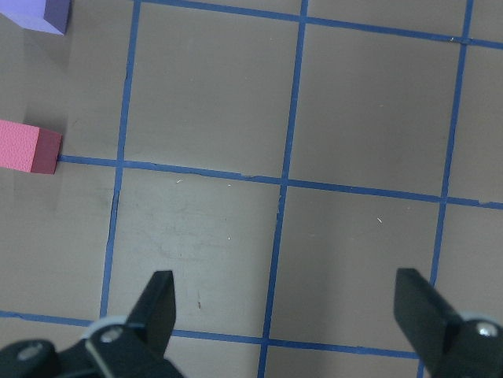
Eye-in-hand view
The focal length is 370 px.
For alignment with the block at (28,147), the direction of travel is left.
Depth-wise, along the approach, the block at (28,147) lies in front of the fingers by 31.2 cm.
